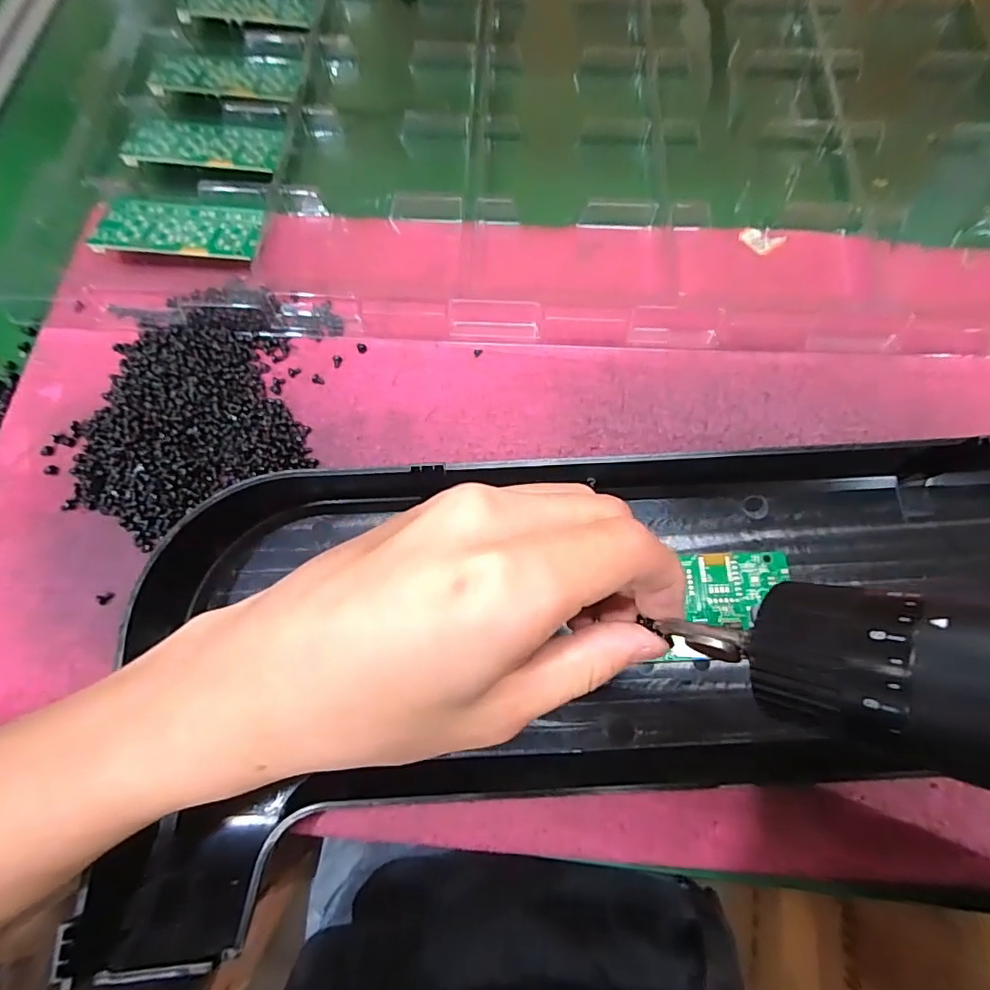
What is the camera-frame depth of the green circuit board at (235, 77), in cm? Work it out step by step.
Edge pixels: (149, 71), (301, 81)
Physical size parallel to the image plane ≈ 10.2 cm
Size in pixels = √((301 - 149)² + (81 - 71)²) = 152 px
Focal length ≈ 540 px
Depth = focal length · physical size / size in pixels = 540 · 10.2 / 152 = 36.2 cm
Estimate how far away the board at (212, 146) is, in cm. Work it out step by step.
Edge pixels: (124, 140), (282, 151)
Physical size parallel to the image plane ≈ 10.0 cm
Size in pixels = √((282 - 124)² + (151 - 140)²) = 158 px
Depth = focal length · physical size / size in pixels = 540 · 10.0 / 158 = 34.2 cm
